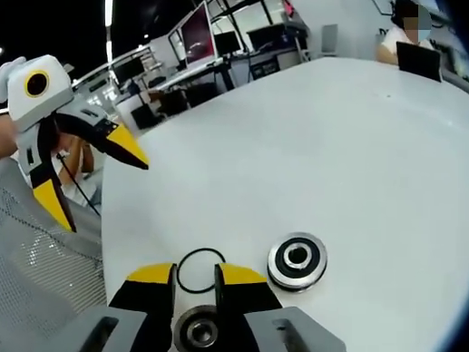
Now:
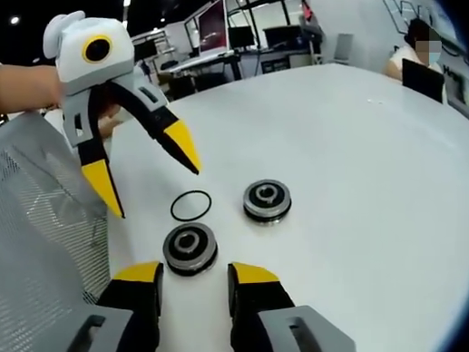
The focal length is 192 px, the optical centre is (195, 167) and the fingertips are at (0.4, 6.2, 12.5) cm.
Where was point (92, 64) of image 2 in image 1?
[35, 99]
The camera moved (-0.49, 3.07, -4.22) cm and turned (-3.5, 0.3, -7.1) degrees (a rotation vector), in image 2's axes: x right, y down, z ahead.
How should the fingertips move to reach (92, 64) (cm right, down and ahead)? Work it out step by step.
Same point in image 1: (35, 99)
Lens distortion: too large to triangulate
Estimated depth ≈ 13.8 cm
Right of the camera ≈ -9.4 cm
Down from the camera ≈ -9.4 cm
From the fingertips = (right, down, depth) - fingertips = (-9.4, -9.4, 13.8) - (0.4, 6.2, 12.5) = (-9.8, -15.6, 1.3) cm
If I closed now, would that point be between the fingertips? no
